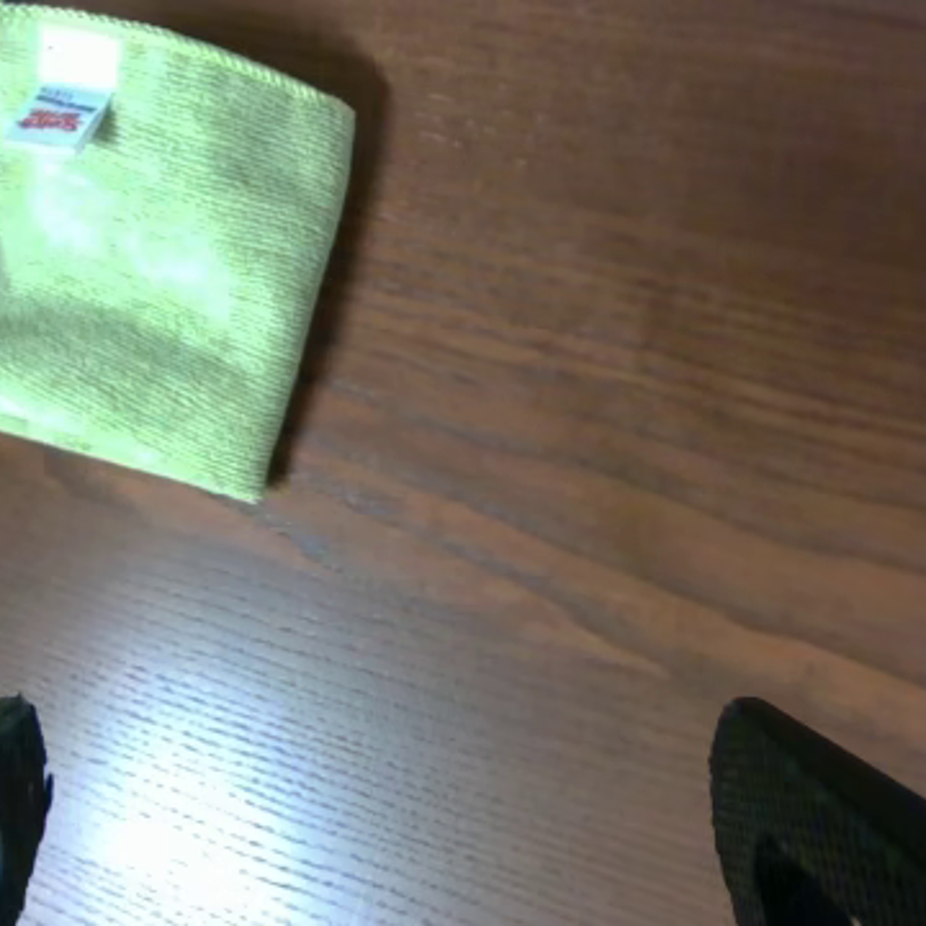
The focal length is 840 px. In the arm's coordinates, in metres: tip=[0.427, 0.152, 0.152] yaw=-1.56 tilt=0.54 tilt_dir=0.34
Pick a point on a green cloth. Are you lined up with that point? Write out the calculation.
Green cloth: at (106, 335)
Where the gripper would land: (469, 616)
Error right in the image ≈ -0.107 m
Error up in the image ≈ 0.084 m
Image right, in the arm's axes = (cos(yaw), sin(yaw)) = (cos(-1.56), sin(-1.56)) = (0.011, -1.000)
Image up, in the arm's axes = (-sin(yaw), cos(yaw)) = (1.000, 0.011)
Move = error right · image right + error up · image up = -0.107 · (0.011, -1.000) + 0.084 · (1.000, 0.011) = (0.083, 0.108) m
Target = tip + move = (0.427, 0.152) + (0.083, 0.108) = (0.510, 0.260) m
Length of the move = √(0.083² + 0.108²) = 0.136 m
Lined up (within 0.02 m)? 0.136 ≥ 0.02, so no
